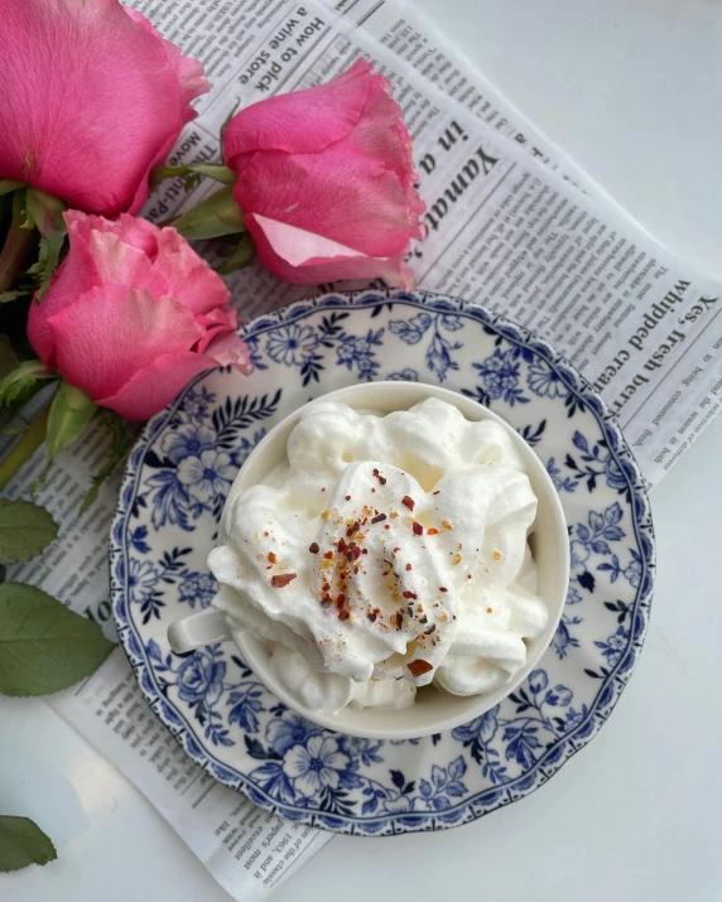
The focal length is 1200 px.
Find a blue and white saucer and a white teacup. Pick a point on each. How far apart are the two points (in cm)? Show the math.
Blue and white saucer: pixel (189, 530), depth ≈ 35.1 cm
White teacup: pixel (429, 697), depth ≈ 32.5 cm
Gap across the image ≈ 8.1 cm
Depth gap = 35.1 - 32.5 = 2.6 cm
Straight-line distance = √(gap across the image² + depth gap²) = √(8.1² + 2.6²) = 8.5 cm
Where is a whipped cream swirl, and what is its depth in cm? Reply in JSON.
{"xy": [385, 558], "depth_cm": 29.1}
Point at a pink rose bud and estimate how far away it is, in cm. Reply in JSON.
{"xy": [327, 181], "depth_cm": 32.1}
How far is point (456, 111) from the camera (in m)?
0.37
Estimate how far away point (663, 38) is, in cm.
38.5
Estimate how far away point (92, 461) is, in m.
0.36
